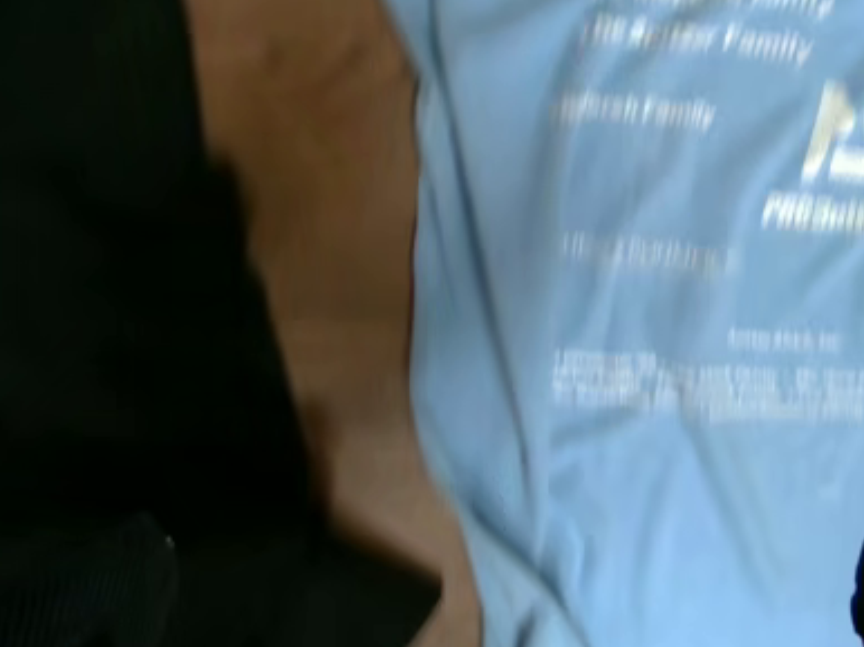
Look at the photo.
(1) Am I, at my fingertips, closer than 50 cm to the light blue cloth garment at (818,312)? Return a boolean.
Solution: true
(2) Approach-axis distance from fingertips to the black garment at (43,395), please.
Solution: approx. 18.5 cm
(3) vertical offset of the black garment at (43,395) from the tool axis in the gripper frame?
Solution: down by 10.1 cm
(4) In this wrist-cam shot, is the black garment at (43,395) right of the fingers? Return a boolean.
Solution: false
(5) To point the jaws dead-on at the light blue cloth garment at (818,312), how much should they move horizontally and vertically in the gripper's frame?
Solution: right by 14.2 cm; down by 8.5 cm
